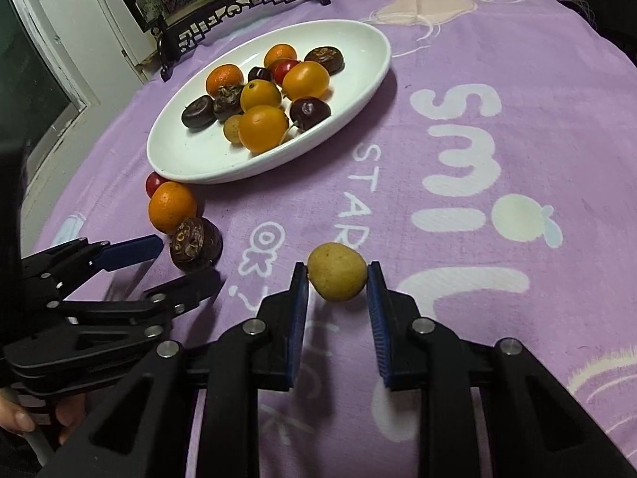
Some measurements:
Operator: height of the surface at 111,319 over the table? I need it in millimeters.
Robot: roughly 64 millimetres
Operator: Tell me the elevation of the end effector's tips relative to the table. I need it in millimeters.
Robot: roughly 17 millimetres
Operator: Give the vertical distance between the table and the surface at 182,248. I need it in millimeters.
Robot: roughly 22 millimetres
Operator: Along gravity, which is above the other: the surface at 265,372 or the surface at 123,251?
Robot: the surface at 265,372
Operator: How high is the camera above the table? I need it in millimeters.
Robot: roughly 137 millimetres
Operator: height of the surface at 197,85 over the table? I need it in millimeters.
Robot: roughly 33 millimetres
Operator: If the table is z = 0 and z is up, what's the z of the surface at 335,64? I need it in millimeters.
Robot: roughly 17 millimetres
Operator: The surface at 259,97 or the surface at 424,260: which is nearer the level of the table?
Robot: the surface at 424,260
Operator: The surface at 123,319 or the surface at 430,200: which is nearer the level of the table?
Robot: the surface at 430,200
